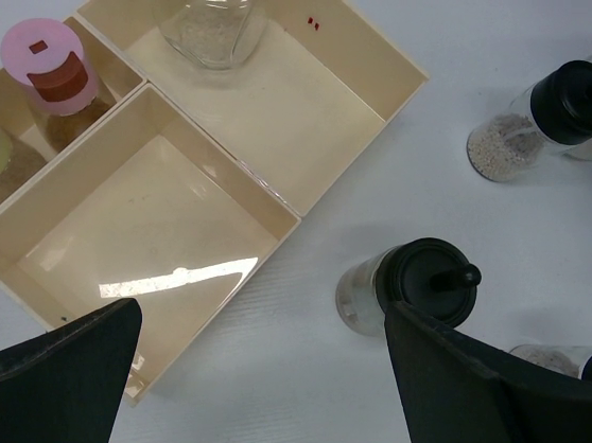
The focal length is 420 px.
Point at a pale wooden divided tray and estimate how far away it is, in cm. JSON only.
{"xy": [160, 211], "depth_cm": 34.6}
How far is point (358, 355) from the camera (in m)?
0.355
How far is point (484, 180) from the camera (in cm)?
41.0
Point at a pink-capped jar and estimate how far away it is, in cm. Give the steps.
Pixel: (42, 50)
Edges: (26, 94), (87, 59)
Span in pixels = sqrt((87 - 26)**2 + (94 - 59)**2) = 70 px
Actual span ~ 4.2 cm
Distance from the camera = focal length * actual span / span in pixels = 420 * 4.2 / 70 = 25.2 cm
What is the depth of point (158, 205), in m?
0.347
